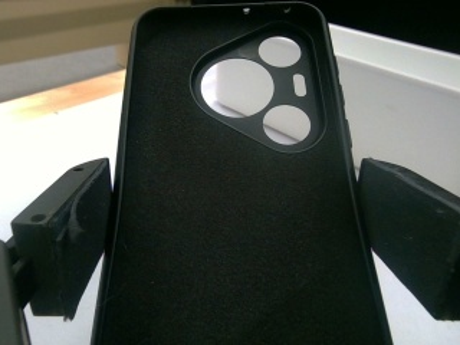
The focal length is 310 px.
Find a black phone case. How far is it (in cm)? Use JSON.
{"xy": [237, 268], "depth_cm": 8.3}
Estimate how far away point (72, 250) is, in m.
0.070
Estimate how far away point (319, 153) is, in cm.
9.4
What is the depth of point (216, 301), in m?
0.079
